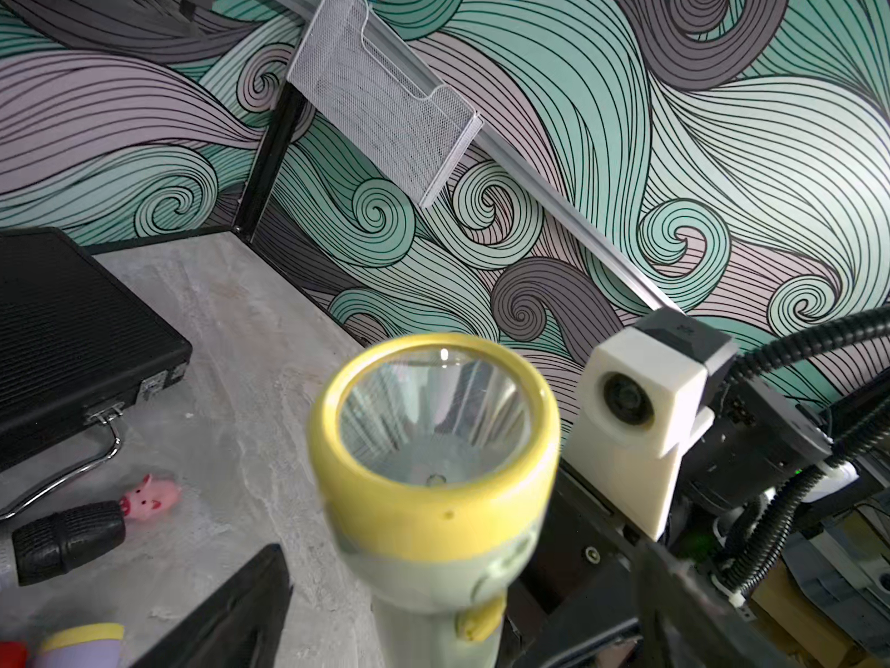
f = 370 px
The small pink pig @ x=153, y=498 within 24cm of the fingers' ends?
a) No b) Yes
a
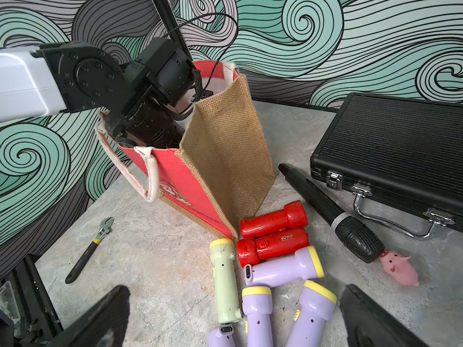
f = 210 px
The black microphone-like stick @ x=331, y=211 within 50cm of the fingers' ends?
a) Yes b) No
a
